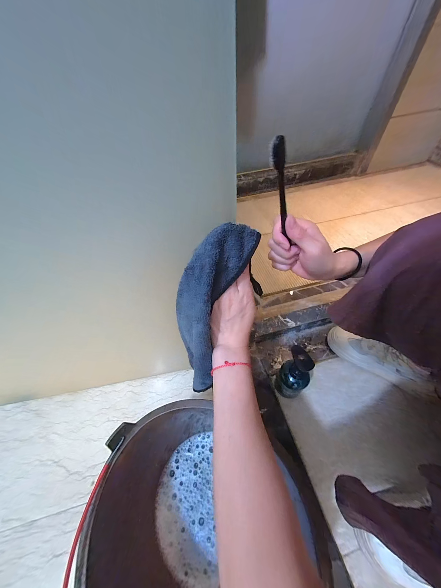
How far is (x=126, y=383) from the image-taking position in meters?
0.508

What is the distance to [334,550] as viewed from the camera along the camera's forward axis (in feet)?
1.059

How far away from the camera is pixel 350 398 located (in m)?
0.456

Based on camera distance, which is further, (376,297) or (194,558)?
(194,558)

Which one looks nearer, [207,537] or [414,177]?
[207,537]

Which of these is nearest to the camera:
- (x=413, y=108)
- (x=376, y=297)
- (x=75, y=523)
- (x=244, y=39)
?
(x=376, y=297)

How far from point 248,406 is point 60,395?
1.799 ft

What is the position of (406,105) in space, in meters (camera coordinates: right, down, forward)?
(0.995, -1.007, 1.009)

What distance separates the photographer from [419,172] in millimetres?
1127

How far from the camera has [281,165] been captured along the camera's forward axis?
175mm

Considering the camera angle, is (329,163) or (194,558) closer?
(194,558)

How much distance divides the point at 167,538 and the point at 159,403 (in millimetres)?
218

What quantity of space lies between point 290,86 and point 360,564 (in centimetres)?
157.8

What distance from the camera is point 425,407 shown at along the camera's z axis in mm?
417

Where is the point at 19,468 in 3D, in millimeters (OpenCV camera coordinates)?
(-435, 379, 409)

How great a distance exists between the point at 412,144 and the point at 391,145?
0.160 m

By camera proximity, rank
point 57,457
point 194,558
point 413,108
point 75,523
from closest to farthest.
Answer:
point 194,558 → point 75,523 → point 57,457 → point 413,108

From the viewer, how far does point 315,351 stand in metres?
0.527

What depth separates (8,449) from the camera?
432mm

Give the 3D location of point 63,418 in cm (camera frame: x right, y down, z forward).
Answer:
(-38.8, 30.7, 46.6)

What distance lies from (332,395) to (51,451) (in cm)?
66.6

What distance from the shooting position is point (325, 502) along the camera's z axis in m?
0.355

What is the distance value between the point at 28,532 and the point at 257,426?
0.519m
